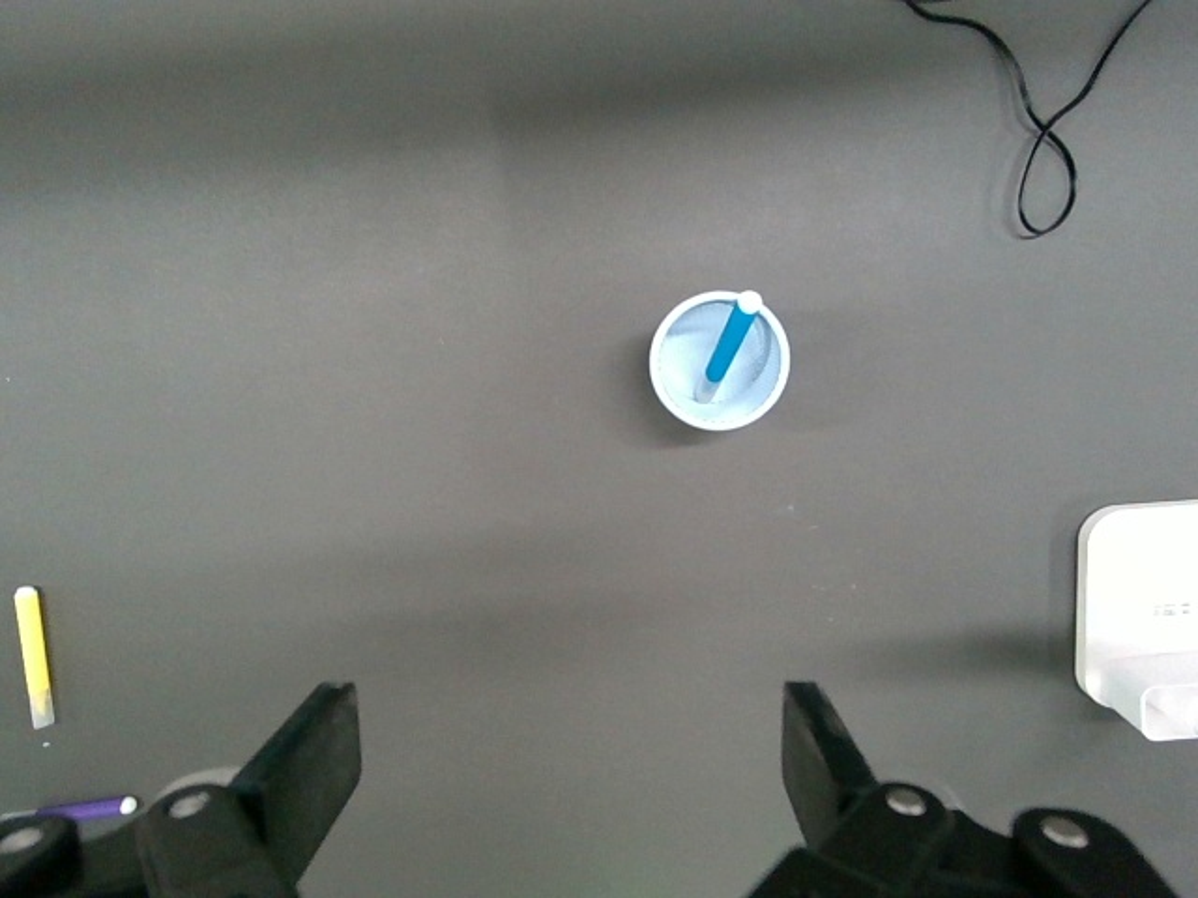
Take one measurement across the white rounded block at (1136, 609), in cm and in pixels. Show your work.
Real size: about 17.0 cm
Edges: (1136, 504), (1136, 728)
Size in pixels = 728 - 504 = 224 px
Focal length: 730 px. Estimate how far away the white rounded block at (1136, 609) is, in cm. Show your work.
Distance from the camera = focal length * real size / size in pixels = 730 * 17.0 / 224 = 55.4 cm
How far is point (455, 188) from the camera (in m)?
0.557
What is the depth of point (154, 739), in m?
0.664
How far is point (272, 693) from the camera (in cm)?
64.8
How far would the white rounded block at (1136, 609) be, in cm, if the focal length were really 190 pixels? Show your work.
Distance from the camera = focal length * real size / size in pixels = 190 * 17.0 / 224 = 14.4 cm
